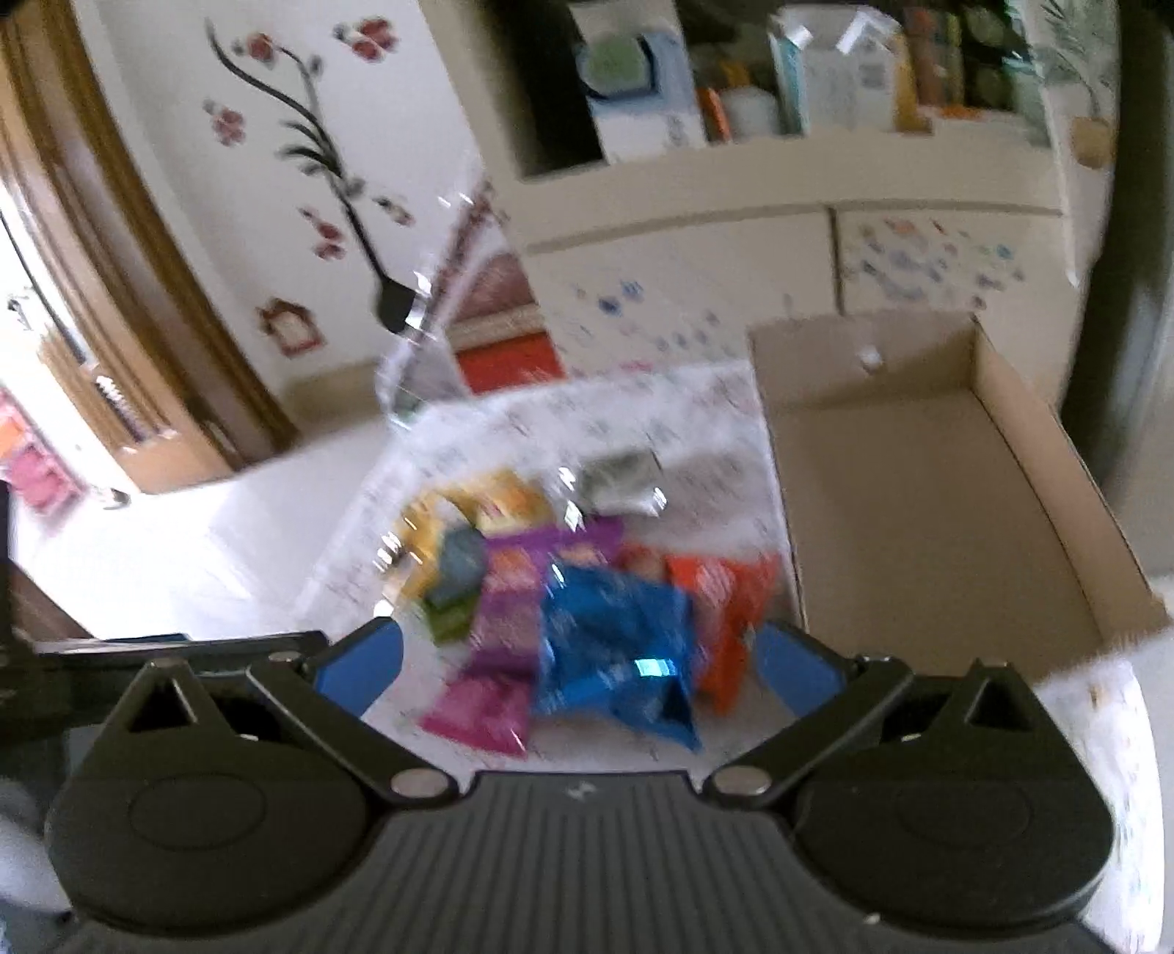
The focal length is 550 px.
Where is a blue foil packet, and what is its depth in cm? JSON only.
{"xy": [617, 634], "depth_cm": 22.6}
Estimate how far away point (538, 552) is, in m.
0.322
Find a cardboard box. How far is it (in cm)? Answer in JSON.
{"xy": [952, 528], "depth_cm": 27.8}
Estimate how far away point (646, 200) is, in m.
0.374
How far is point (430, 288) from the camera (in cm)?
84.2
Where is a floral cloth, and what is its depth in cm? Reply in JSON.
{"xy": [698, 415], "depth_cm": 42.8}
